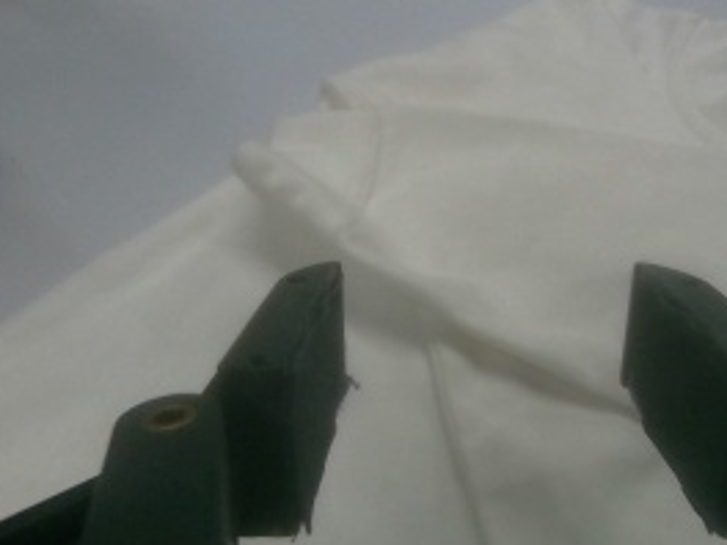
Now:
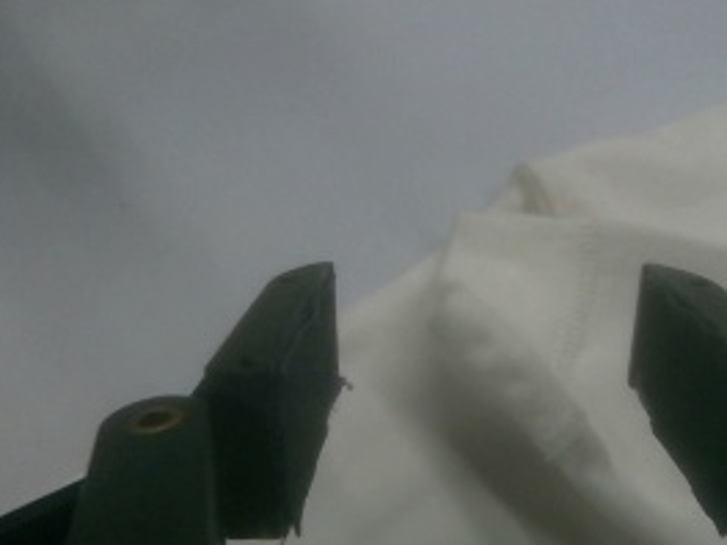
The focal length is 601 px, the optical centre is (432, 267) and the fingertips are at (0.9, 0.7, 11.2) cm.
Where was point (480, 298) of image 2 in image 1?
[292, 166]
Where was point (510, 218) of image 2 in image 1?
[317, 115]
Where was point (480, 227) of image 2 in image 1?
[294, 125]
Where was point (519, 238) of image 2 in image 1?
[323, 127]
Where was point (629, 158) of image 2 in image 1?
[409, 66]
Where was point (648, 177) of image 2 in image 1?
[424, 77]
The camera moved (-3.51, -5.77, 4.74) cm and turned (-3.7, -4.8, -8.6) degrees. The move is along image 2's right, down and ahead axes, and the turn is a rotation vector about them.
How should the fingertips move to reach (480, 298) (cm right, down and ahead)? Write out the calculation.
Same point in image 1: (292, 166)
Lens distortion: small
With the camera's turn undone = (292, 166) rotated by (3.7, 4.8, 8.6) degrees = (362, 111)
Parallax in y = 111 - 298 = -187 px
Pixels from centre = 111 - 267 = -156 px
Depth = (focal length · move down - pixels from centre · move ahead) / parallax = (601 · (-5.77) - (-156) · 4.74) / (-187) = (-3467.77 - (-739.44)) / (-187) = -2728.33 / (-187) = 14.6 cm
Right of the camera = (x - centre x) · depth / focal length = (480 - 432) · 14.6 / 601 = 1.2 cm
Down from the camera = (y - centre y) · depth / focal length = (298 - 267) · 14.6 / 601 = 0.8 cm
From the fingertips = (right, down, depth) - fingertips = (1.2, 0.8, 14.6) - (0.9, 0.7, 11.2) = (0.3, 0.1, 3.4) cm
Between the fingers? no
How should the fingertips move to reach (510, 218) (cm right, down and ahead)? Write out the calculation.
Same point in image 1: (317, 115)
Lens distortion: small
With the camera's turn undone = (317, 115) rotated by (3.7, 4.8, 8.6) degrees = (394, 63)
Parallax in y = 63 - 218 = -155 px
Pixels from centre = 63 - 267 = -204 px
Depth = (focal length · move down - pixels from centre · move ahead) / parallax = (601 · (-5.77) - (-204) · 4.74) / (-155) = (-3467.77 - (-966.96)) / (-155) = -2500.81 / (-155) = 16.1 cm
Right of the camera = (x - centre x) · depth / focal length = (510 - 432) · 16.1 / 601 = 2.1 cm
Down from the camera = (y - centre y) · depth / focal length = (218 - 267) · 16.1 / 601 = -1.3 cm
From the fingertips = (right, down, depth) - fingertips = (2.1, -1.3, 16.1) - (0.9, 0.7, 11.2) = (1.2, -2.0, 4.9) cm
Between the fingers? no
